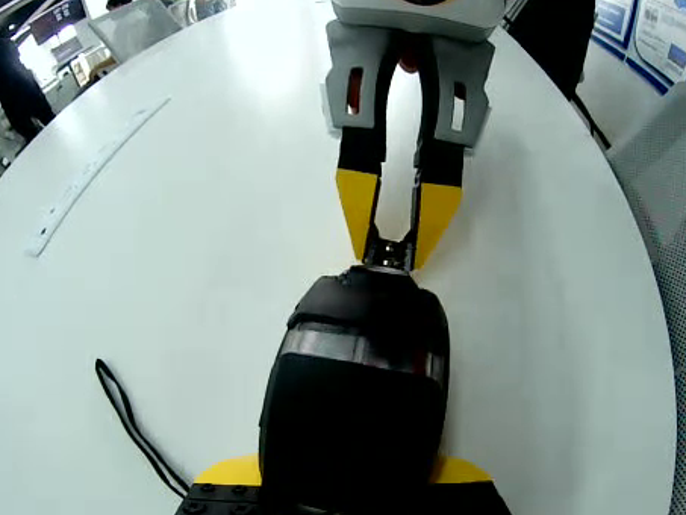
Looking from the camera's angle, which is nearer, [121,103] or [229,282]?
[229,282]

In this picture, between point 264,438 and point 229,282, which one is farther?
point 229,282

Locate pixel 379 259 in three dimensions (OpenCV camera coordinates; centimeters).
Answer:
(1.9, 0.1, 17.0)

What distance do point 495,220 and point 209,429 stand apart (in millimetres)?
221

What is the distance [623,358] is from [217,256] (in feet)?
0.91

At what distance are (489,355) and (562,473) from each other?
3.16 inches

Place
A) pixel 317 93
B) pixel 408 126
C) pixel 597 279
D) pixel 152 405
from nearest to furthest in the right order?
pixel 152 405 < pixel 597 279 < pixel 408 126 < pixel 317 93

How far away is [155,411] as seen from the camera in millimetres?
144

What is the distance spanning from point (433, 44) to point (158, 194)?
24.6 centimetres

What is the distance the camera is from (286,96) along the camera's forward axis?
0.34m

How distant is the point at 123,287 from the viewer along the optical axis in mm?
196

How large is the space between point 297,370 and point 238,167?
0.753 feet

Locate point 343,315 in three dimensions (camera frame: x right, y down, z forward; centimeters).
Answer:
(0.0, 1.4, 7.8)

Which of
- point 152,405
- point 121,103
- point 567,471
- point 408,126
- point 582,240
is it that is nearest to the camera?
point 567,471

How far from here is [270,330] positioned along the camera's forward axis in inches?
6.67

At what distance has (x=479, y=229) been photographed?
0.20 meters

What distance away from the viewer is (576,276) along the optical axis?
0.579 feet

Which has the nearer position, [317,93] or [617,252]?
[617,252]

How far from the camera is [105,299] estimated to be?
192 mm

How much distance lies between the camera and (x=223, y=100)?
0.35 metres

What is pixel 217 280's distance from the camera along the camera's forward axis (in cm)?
19.2

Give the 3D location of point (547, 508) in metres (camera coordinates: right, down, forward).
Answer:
(0.102, 0.122, 0.099)

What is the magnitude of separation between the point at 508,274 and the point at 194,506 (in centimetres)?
19.6
